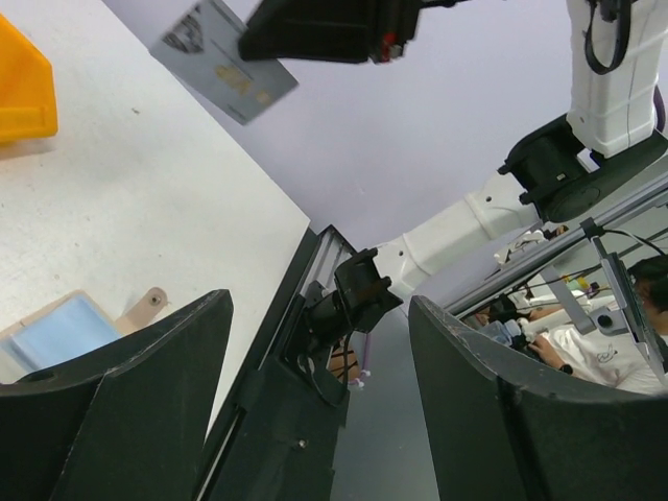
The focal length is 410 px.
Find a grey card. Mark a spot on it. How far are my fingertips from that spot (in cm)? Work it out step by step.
Where the fingertips would meet: at (318, 302), depth ≈ 14.9 cm
Grey card: at (198, 51), depth ≈ 24.6 cm
Forward = object depth − fingertip depth = 24.6 − 14.9 = 9.7 cm
Right of the fingertips ≈ -7.5 cm
Down from the fingertips ≈ -14.0 cm
Straight-line distance = √(forward² + right² + down²) = √(9.7² + (-7.5)² + (-14.0)²) = 18.6 cm
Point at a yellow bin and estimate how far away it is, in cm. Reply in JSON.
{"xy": [28, 115], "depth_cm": 37.6}
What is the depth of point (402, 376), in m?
0.747
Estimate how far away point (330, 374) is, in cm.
56.8
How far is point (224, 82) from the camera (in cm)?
26.8
